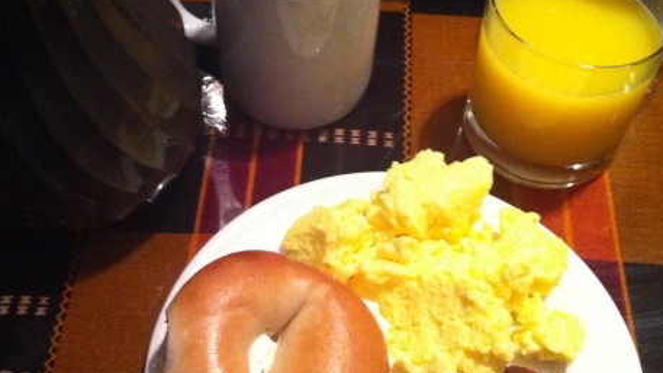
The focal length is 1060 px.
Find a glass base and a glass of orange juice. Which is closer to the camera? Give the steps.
Glass base: pixel (525, 167), depth ≈ 48.7 cm
Glass of orange juice: pixel (565, 60), depth ≈ 43.9 cm
Depths: 43.9 < 48.7
Answer: glass of orange juice
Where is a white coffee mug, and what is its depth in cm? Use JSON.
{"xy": [283, 23], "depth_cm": 44.4}
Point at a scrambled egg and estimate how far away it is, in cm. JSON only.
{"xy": [444, 279], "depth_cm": 41.5}
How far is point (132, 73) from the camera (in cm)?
41.1
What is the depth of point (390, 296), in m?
0.424
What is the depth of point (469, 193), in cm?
42.7
